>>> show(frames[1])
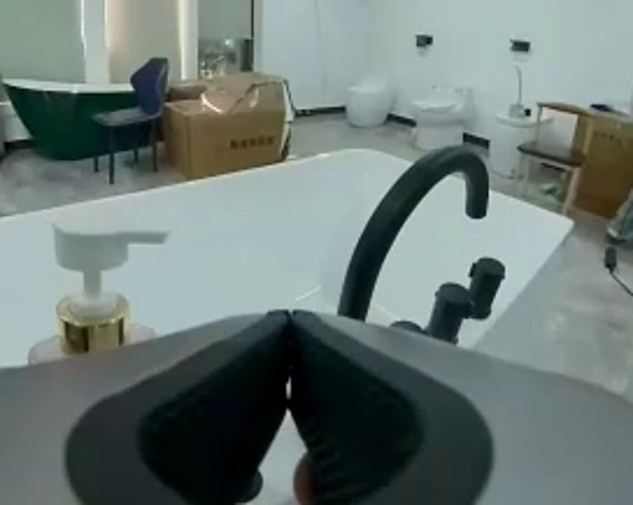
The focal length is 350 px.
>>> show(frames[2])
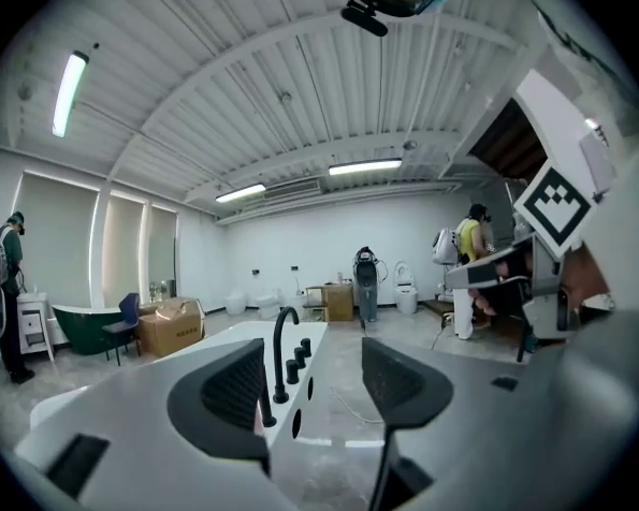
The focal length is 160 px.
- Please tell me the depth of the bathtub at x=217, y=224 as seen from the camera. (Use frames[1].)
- 1.0 metres
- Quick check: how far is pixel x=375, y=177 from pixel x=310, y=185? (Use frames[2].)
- 1.6 metres
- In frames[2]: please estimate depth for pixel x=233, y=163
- 2.6 metres
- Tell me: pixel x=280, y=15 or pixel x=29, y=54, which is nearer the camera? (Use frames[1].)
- pixel x=29, y=54
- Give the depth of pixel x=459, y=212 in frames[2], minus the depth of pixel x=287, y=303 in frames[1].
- 2.1 metres
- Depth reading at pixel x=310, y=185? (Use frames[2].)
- 3.3 metres
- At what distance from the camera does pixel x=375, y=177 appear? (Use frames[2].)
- 3.5 metres
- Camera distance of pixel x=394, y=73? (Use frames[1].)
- 4.1 metres
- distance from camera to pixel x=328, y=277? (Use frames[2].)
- 4.0 metres
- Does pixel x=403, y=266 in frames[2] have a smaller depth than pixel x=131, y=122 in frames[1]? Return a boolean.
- false
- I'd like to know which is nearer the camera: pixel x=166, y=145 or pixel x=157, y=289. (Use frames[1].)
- pixel x=157, y=289
